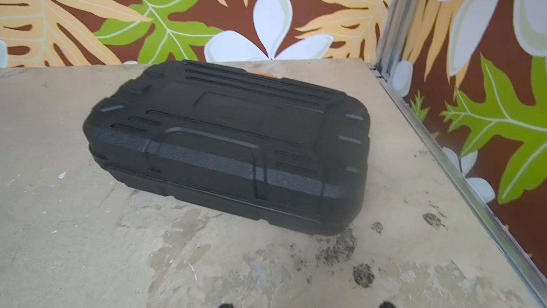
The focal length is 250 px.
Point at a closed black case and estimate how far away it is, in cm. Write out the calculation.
Position in the image: (226, 144)
Edges: (95, 104), (366, 173)
Apparent size = √((366 − 95)² + (173 − 104)²) = 280 px
Physical size ≈ 24.1 cm
Distance = focal length × physical size ÷ apparent size = 250 × 24.1 ÷ 280 = 21.5 cm
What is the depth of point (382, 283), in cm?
20.9
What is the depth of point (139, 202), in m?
0.241
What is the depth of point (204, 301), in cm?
19.1
